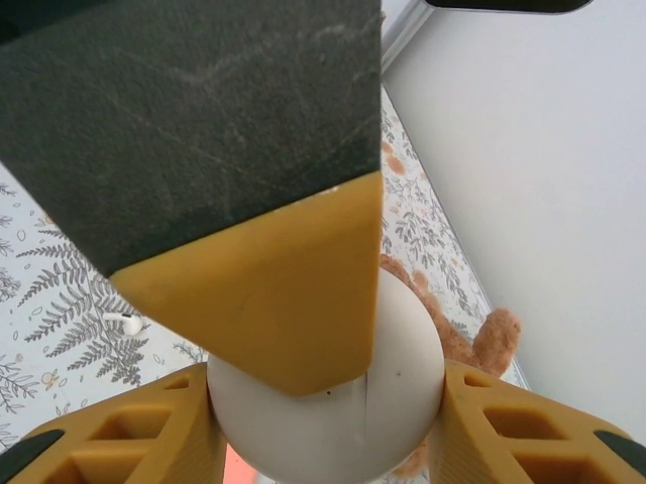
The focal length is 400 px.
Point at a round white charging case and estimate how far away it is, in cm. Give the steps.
Location: (334, 424)
Edge pixels: (232, 447), (441, 343)
Apparent span = √((441 − 232)² + (447 − 343)²) = 233 px
Real span ≈ 4.7 cm
Depth = focal length × real span ÷ apparent span = 400 × 4.7 ÷ 233 = 8.1 cm
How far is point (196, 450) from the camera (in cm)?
7.0
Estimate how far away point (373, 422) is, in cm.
7.5
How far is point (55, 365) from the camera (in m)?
0.302
